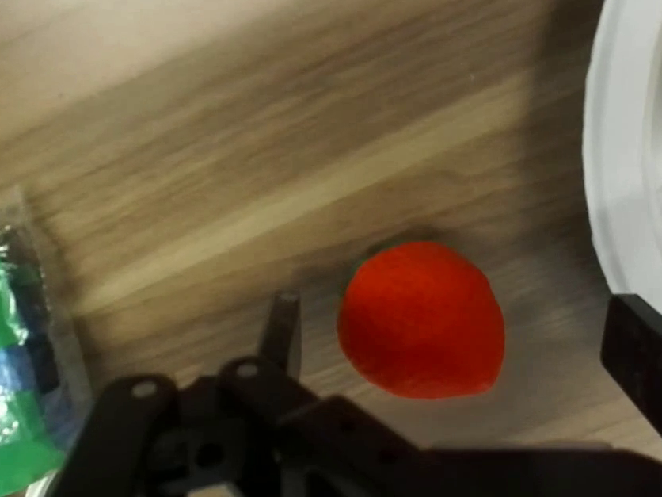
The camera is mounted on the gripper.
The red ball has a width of 0.044 meters.
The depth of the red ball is 0.144 meters.
